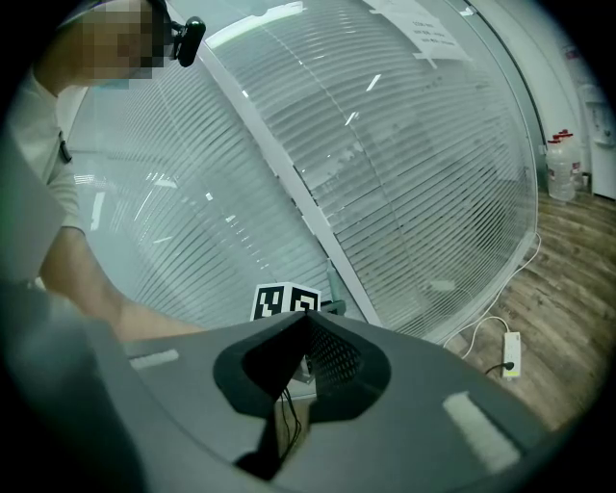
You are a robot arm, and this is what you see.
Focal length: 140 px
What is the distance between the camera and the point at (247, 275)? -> 37.3 cm.
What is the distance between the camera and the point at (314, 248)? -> 35.4 cm.
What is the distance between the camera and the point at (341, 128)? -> 26.1 cm.
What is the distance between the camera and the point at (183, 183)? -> 29.2 cm.
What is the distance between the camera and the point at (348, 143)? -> 27.2 cm.
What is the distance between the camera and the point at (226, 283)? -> 37.9 cm.
